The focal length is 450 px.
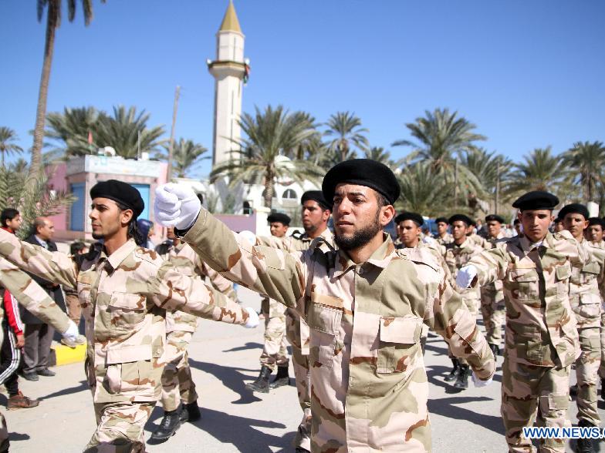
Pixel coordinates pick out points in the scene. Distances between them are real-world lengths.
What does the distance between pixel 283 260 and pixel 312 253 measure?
0.78 ft

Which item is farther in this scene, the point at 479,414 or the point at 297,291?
the point at 479,414

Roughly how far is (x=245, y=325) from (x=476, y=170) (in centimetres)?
3490

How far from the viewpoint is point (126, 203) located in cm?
318

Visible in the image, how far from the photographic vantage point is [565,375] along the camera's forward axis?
3678 millimetres

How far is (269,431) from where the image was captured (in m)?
4.61

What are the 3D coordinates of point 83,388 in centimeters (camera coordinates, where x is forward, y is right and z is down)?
(561, -272, 202)

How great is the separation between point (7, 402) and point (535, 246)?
5.74 meters

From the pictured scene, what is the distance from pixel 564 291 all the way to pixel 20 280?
440cm

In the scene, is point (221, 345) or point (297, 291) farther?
point (221, 345)

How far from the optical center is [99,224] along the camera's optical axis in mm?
3075

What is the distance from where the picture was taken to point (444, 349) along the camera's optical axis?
8133mm

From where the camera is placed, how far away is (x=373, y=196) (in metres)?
2.21

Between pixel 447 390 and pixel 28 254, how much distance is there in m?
5.15

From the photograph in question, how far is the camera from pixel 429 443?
2.24m

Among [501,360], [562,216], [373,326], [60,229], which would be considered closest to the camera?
[373,326]

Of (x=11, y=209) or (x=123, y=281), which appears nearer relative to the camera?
(x=123, y=281)

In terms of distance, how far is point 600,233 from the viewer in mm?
6658

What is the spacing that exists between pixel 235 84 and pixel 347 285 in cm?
3503

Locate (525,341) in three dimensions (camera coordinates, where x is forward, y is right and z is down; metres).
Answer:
(3.77, 1.84, 0.95)

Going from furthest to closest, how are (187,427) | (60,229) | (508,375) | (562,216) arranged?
1. (60,229)
2. (562,216)
3. (187,427)
4. (508,375)

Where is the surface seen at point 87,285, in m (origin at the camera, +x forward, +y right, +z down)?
(3.07, -1.46, 0.40)

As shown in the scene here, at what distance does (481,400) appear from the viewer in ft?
18.5
